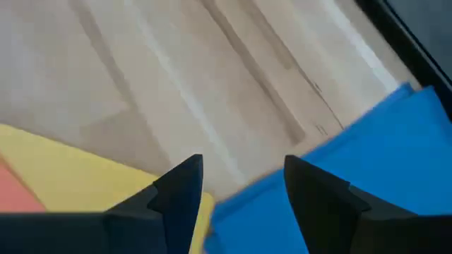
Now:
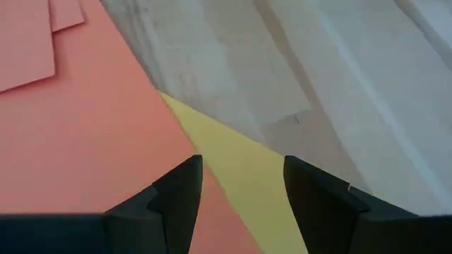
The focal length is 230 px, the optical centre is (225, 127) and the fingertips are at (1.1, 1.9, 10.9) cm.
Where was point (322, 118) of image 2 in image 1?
[137, 117]
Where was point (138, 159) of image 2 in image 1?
out of view
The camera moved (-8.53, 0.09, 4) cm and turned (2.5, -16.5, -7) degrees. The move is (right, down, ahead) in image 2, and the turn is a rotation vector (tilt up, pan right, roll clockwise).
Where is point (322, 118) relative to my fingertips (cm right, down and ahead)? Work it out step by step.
Match in image 1: (137, 117)
Lens distortion: small
Corrected for the turn = (137, 117) rotated by (-2.5, 16.5, 7) degrees = (208, 121)
Shift in x = 208 - 322 = -114 px
Pixels from centre = 208 - 225 = -17 px
Depth = (focal length * move right - pixels from centre * move ahead) / shift = (230 * (-8.53) - (-17) * 4) / (-114) = (-1961.9 - (-68)) / (-114) = -1893.9 / (-114) = 16.6 cm
Right of the camera = (x - centre x) * depth / focal length = (322 - 225) * 16.6 / 230 = 7.0 cm
Down from the camera = (y - centre y) * depth / focal length = (118 - 127) * 16.6 / 230 = -0.6 cm
Offset = (right, down, depth) - fingertips = (7.0, -0.6, 16.6) - (1.1, 1.9, 10.9) = (5.9, -2.5, 5.7) cm
Is that point where the fingertips would close? no
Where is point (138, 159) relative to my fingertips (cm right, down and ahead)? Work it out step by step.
Match in image 1: out of view, so can't triangulate
Estimated depth: about 15.4 cm
Right of the camera = (x - centre x) * depth / focal length = (138 - 225) * 15.4 / 230 = -5.8 cm
Down from the camera = (y - centre y) * depth / focal length = (159 - 127) * 15.4 / 230 = 2.1 cm
Offset = (right, down, depth) - fingertips = (-5.8, 2.1, 15.4) - (1.1, 1.9, 10.9) = (-6.9, 0.2, 4.5) cm
Is that point where the fingertips would close? no
